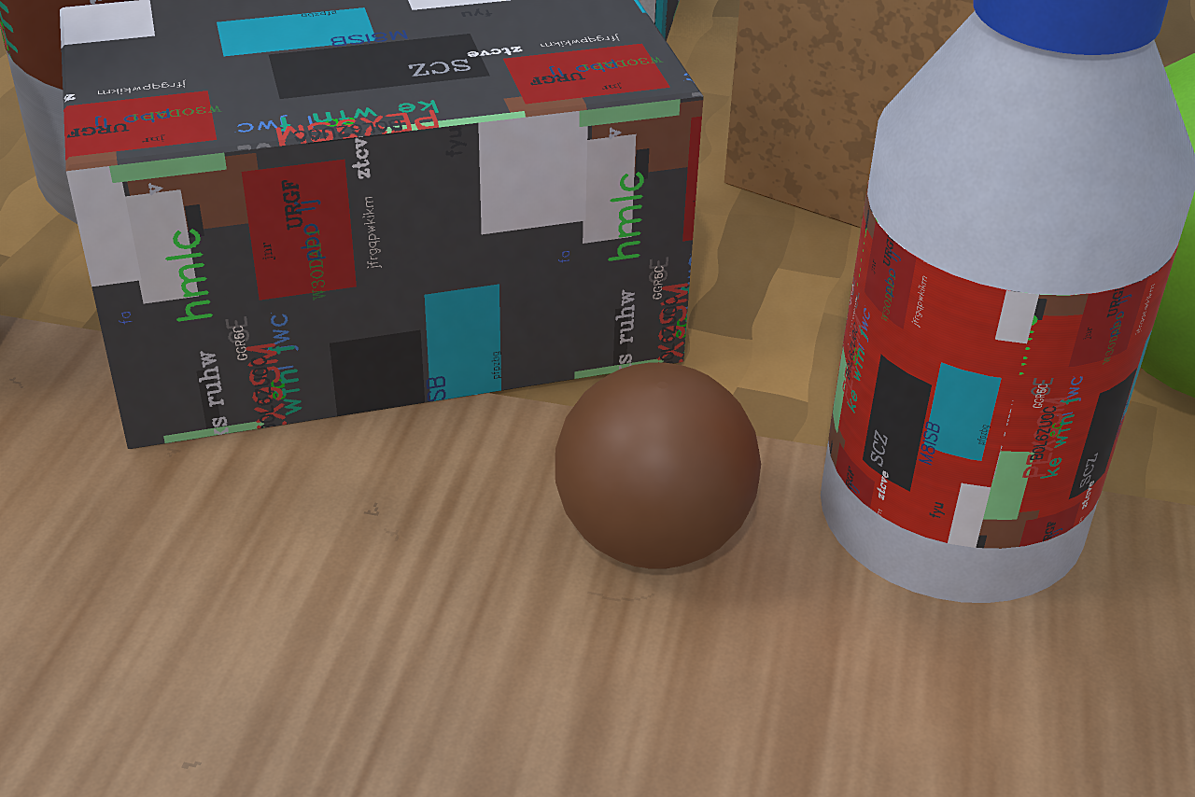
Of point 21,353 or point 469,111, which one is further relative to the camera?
point 21,353

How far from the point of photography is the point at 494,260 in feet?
1.073

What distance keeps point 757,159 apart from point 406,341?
0.125 metres

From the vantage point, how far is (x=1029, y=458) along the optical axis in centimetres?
28.0

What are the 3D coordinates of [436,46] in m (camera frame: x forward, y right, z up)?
(0.328, -0.034, 0.074)

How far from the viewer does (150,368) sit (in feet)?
1.050

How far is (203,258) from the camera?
1.009 feet

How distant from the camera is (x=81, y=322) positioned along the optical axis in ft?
1.210

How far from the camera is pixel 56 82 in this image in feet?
1.224

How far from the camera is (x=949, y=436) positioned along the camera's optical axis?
0.280 metres

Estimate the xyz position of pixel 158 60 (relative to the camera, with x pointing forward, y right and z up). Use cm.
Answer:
(32.0, -9.0, 6.9)

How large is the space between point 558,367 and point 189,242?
0.087 metres

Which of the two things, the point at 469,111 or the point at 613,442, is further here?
the point at 469,111

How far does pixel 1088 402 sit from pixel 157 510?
0.599 feet

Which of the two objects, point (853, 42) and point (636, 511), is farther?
point (853, 42)

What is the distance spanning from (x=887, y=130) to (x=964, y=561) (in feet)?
0.277

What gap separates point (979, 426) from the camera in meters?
0.276
